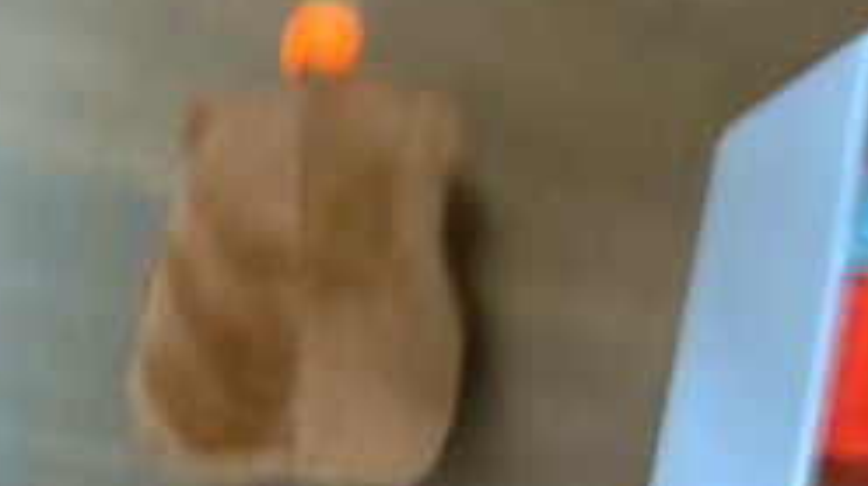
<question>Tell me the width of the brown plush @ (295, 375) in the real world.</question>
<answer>I'd put it at 2.7 in.</answer>
